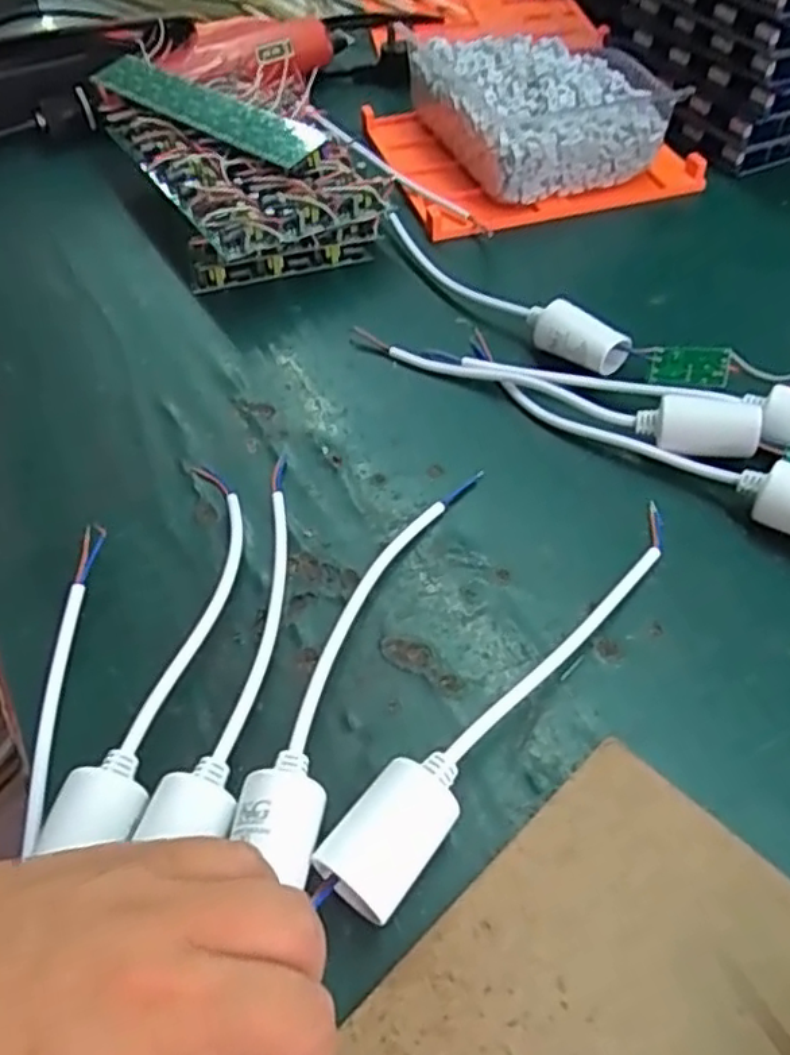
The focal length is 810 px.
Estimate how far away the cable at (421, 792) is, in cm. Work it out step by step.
Edge pixels: (651, 501), (349, 905)
Physical size ≈ 18.6 cm
Apparent size = sqrt((651 - 349)^2 + (905 - 501)^2) = 504 px
Distance from the camera = focal length * physical size / apparent size = 810 * 18.6 / 504 = 29.9 cm
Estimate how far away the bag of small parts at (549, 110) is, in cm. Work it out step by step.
Edge pixels: (410, 93), (691, 93)
Physical size ≈ 19.1 cm
Apparent size = 691 - 410 = 281 px
Distance from the camera = focal length * physical size / apparent size = 810 * 19.1 / 281 = 55.1 cm
